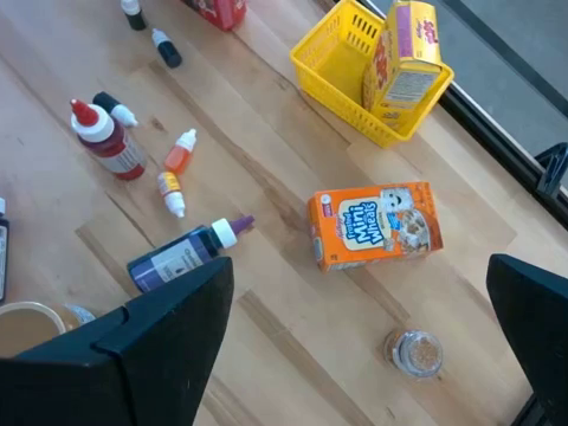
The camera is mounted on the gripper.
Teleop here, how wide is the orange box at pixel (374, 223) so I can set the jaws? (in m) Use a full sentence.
The width of the orange box at pixel (374, 223) is 0.071 m.
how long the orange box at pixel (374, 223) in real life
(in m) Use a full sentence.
The physical length of the orange box at pixel (374, 223) comes to roughly 0.127 m.
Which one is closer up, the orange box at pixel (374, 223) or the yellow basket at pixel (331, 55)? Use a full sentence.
Between the orange box at pixel (374, 223) and the yellow basket at pixel (331, 55), the lens is nearest to the orange box.
